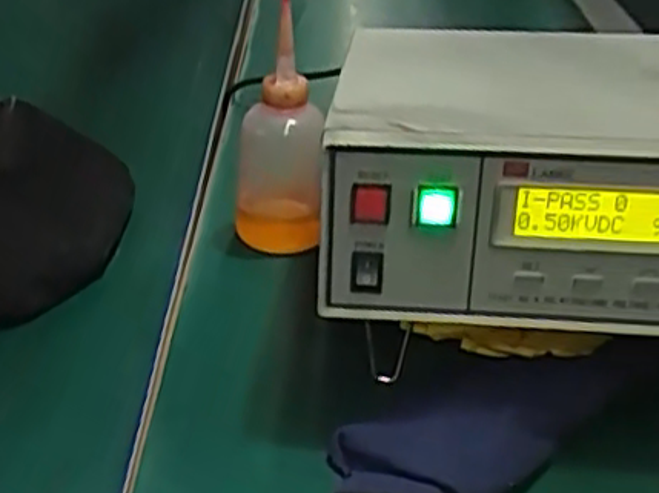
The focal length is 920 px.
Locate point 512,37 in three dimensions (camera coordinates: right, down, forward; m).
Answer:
(0.151, -0.173, 0.779)

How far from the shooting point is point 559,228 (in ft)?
1.44

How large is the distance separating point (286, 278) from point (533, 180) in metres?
0.23

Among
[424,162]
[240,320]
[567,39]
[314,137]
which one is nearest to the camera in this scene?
[424,162]

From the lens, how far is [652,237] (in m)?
0.43

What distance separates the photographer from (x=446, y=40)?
74.6 centimetres

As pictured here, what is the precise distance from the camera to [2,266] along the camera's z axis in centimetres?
56.9

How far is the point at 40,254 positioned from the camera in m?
0.60

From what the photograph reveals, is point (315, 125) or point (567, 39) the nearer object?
point (315, 125)

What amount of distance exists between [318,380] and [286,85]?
0.663 ft

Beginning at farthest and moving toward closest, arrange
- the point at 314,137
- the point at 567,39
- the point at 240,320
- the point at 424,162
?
the point at 567,39
the point at 314,137
the point at 240,320
the point at 424,162

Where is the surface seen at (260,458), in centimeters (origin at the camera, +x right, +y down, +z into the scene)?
(-3.6, 11.0, 46.9)

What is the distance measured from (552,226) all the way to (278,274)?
9.25 inches

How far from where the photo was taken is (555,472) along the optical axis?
0.46 meters

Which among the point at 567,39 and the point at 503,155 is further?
the point at 567,39

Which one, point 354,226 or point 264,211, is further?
point 264,211

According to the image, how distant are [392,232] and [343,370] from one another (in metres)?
0.13

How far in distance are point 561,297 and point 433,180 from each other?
3.32 inches

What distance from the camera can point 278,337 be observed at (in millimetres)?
562

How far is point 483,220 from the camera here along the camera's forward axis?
0.43 metres

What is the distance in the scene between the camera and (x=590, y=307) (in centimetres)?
44.3

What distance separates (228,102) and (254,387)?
46.3 centimetres

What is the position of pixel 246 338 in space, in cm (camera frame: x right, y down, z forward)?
(-5.0, 5.6, 55.5)
